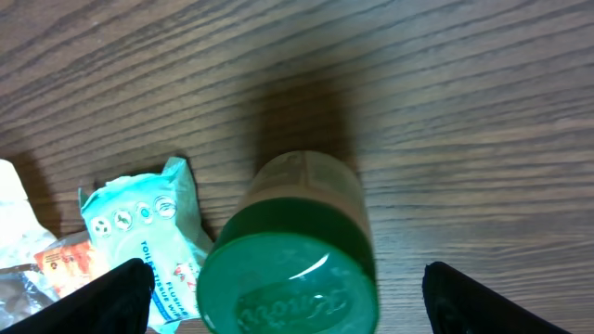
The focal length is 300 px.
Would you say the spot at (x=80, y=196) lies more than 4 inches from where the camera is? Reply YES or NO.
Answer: YES
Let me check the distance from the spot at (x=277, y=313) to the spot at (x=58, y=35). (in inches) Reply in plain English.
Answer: Around 7.4 inches.
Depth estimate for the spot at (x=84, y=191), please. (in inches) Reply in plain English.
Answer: About 8.0 inches.
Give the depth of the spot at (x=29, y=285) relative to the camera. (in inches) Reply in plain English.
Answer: It's roughly 8.4 inches from the lens.
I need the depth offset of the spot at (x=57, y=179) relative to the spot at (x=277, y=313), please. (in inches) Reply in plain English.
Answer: 4.2 inches farther.
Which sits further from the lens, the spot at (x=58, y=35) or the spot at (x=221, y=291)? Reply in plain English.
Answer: Farther: the spot at (x=58, y=35)
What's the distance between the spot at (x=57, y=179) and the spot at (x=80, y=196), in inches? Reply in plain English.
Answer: Somewhere around 1.5 inches.
